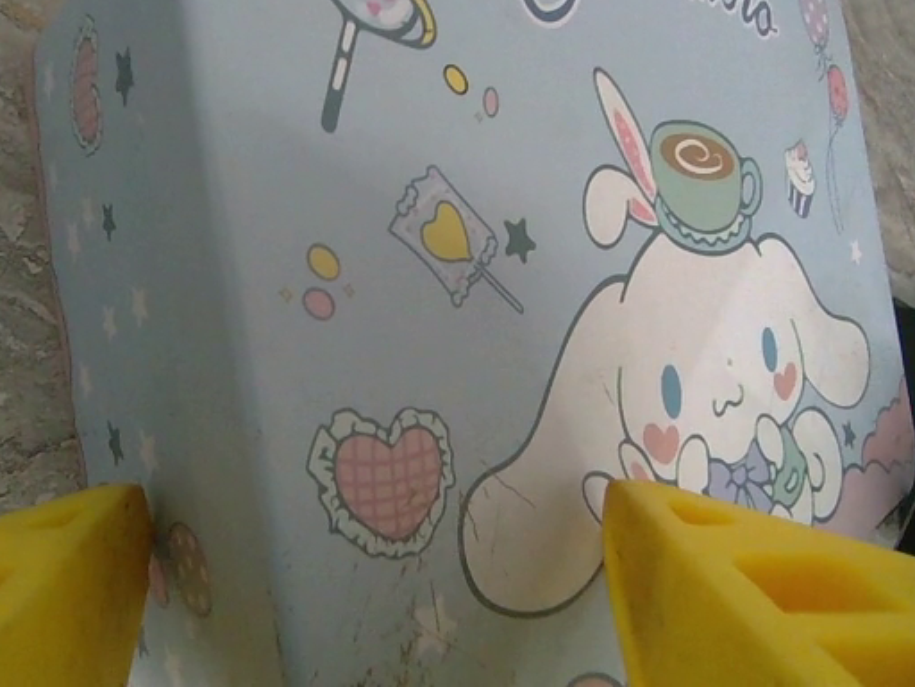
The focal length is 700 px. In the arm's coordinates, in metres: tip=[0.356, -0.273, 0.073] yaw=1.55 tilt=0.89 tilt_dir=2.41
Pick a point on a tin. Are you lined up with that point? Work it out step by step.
Tin: pixel (370, 185)
Going straight down, the gripper lands at: (370, 522)
Error right in the image ≈ -0.012 m
Error up in the image ≈ 0.040 m
Image right, in the arm's axes = (cos(yaw), sin(yaw)) = (cos(1.55), sin(1.55)) = (0.021, 1.000)
Image up, in the arm's axes = (-sin(yaw), cos(yaw)) = (-1.000, 0.021)
Move = error right × image right + error up × image up = -0.012 × (0.021, 1.000) + 0.040 × (-1.000, 0.021) = (-0.040, -0.011) m
Target = tip + move = (0.356, -0.273) + (-0.040, -0.011) = (0.316, -0.284) m
Length of the move = √((-0.040)² + (-0.011)²) = 0.041 m
Lined up (within 0.02 m)? 0.041 ≥ 0.02, so no
